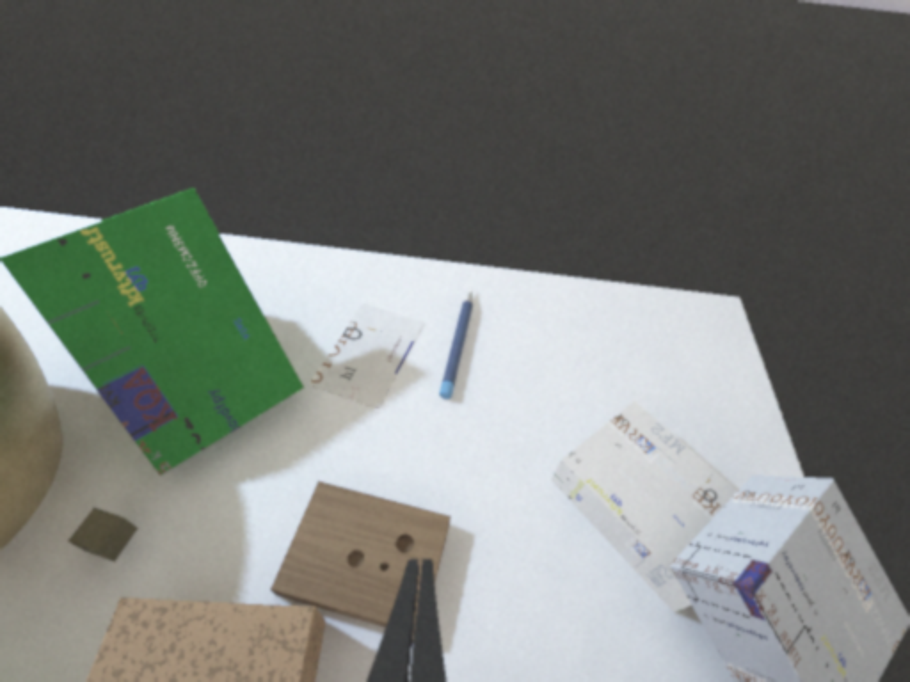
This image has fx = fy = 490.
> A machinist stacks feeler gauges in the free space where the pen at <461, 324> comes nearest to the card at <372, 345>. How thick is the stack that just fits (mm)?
26mm.
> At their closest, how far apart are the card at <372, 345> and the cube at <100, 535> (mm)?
129mm.
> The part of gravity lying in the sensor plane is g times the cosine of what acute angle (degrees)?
51 deg.
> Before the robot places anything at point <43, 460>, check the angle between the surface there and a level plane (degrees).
74 deg.
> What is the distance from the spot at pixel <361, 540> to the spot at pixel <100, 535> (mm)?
137mm.
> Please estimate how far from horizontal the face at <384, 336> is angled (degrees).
0 deg.
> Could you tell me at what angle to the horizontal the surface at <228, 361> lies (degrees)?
53 deg.
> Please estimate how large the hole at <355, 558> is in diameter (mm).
9mm.
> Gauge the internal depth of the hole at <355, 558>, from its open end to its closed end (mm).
5mm.
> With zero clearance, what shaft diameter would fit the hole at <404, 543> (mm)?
10mm.
